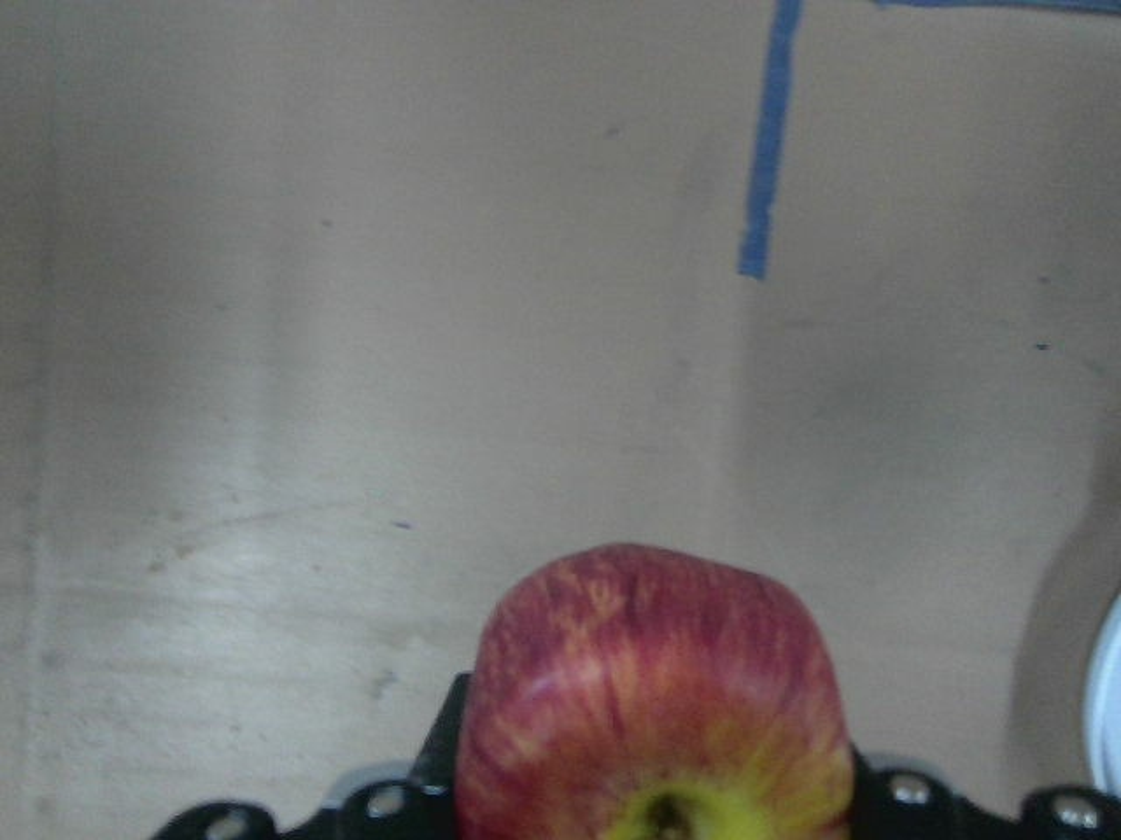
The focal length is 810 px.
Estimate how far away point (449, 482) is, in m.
0.298
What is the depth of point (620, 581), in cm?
12.3
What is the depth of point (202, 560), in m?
0.300
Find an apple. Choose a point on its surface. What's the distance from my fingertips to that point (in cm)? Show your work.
Where the fingertips would meet: pixel (624, 715), depth ≈ 16.0 cm
Apple: pixel (655, 699), depth ≈ 10.6 cm
Ahead = object depth - fingertip depth = 10.6 - 16.0 = -5.4 cm
Right of the fingertips ≈ 0.0 cm
Down from the fingertips ≈ -2.2 cm
Distance = sqrt(ahead^2 + right^2 + down^2) = sqrt((-5.4)^2 + 0.0^2 + (-2.2)^2) = 5.8 cm
